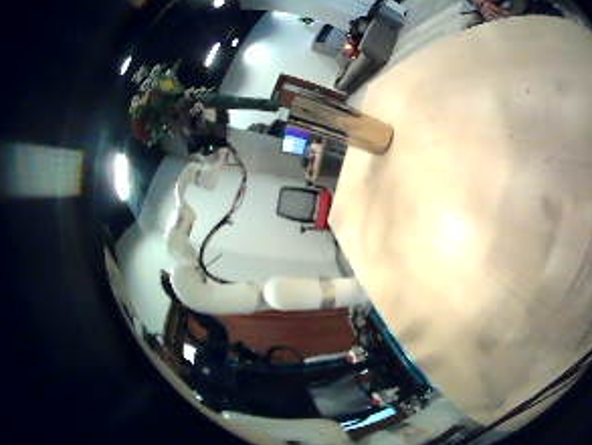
Operator: Camera-to-surface at [388, 118] range (meters)? No need to be exact.
Robot: 0.3 meters
Operator: Camera-to-surface at [469, 221] range (meters)? No need to be exact.
Robot: 0.1 meters
Operator: Camera-to-surface at [302, 207] range (meters)? No need to be exact.
Robot: 2.1 meters
Operator: Camera-to-surface at [235, 124] range (meters)? No need to be exact.
Robot: 3.7 meters
Operator: Camera-to-surface at [251, 158] range (meters)? No need to be exact.
Robot: 2.5 meters
